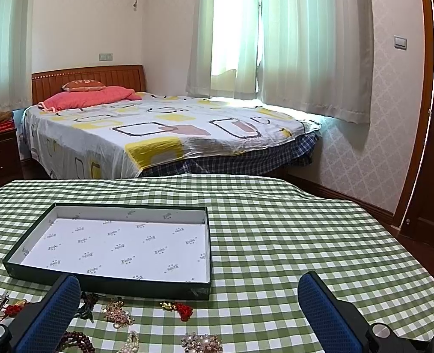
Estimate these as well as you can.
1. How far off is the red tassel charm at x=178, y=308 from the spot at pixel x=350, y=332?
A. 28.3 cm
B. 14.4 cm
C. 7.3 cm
A
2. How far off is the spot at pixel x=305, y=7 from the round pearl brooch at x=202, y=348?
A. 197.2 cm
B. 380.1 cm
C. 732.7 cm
A
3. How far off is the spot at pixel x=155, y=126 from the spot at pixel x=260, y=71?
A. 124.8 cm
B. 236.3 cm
A
